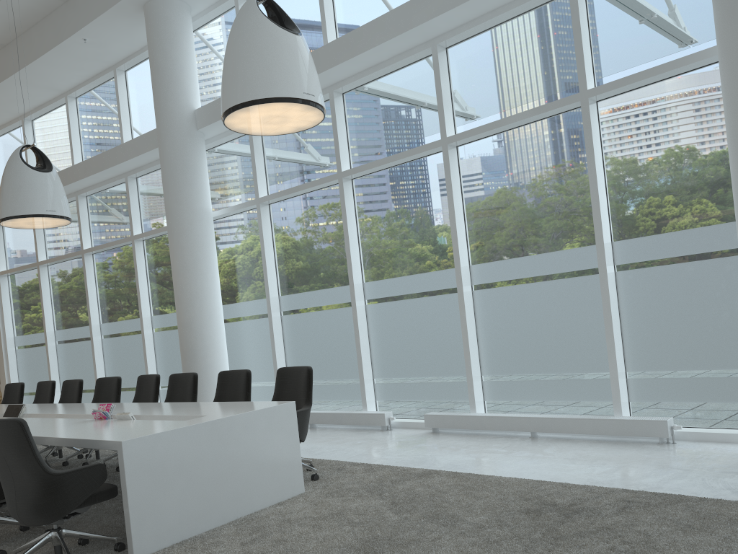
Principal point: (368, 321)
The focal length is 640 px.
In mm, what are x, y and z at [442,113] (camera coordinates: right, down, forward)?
(795, -2256, 6948)

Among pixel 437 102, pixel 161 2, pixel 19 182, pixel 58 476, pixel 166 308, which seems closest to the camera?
pixel 58 476

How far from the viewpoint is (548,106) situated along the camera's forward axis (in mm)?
6118

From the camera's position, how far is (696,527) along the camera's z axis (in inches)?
136

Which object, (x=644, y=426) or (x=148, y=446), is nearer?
(x=148, y=446)

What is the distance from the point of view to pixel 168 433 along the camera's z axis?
4.15 metres

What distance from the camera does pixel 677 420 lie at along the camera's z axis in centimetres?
568

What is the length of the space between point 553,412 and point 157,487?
4043mm

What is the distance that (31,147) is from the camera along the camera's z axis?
8.57 metres

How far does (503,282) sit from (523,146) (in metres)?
1.40

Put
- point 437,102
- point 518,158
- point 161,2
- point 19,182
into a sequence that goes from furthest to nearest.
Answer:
1. point 161,2
2. point 19,182
3. point 437,102
4. point 518,158

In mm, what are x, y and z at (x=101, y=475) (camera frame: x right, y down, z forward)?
(-1637, 943, 3907)

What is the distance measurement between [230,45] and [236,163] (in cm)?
439

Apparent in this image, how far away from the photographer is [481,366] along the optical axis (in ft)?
23.1

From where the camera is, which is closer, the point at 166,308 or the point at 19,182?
the point at 19,182

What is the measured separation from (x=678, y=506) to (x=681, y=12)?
413 cm

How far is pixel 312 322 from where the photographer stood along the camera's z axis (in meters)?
8.72

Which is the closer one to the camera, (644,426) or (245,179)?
(644,426)

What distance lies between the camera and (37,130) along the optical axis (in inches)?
505

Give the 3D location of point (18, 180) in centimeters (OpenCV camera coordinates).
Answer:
(-449, -180, 819)

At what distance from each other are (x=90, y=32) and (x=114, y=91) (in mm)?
1571

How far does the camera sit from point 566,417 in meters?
6.03

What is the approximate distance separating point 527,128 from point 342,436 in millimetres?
3953
